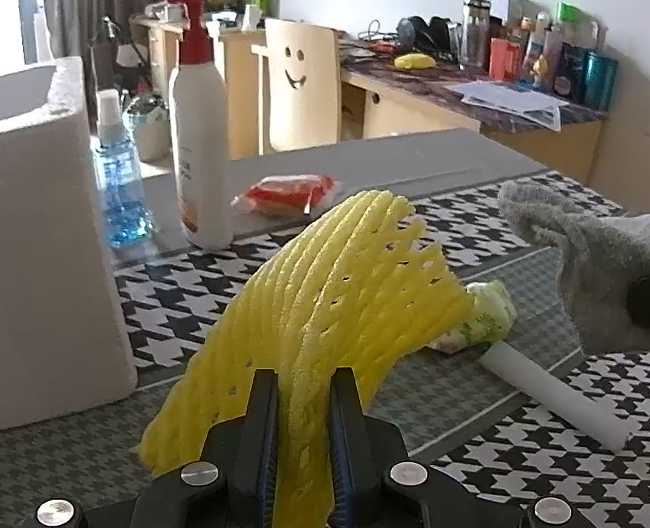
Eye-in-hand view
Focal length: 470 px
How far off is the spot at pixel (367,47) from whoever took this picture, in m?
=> about 1.318 m
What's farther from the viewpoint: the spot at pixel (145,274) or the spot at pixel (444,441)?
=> the spot at pixel (145,274)
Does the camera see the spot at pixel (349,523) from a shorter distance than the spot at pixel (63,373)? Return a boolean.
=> true
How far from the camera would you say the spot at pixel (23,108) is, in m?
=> about 0.258 m
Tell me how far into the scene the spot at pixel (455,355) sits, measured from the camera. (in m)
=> about 0.288 m
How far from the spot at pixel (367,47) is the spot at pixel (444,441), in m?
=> about 1.319 m
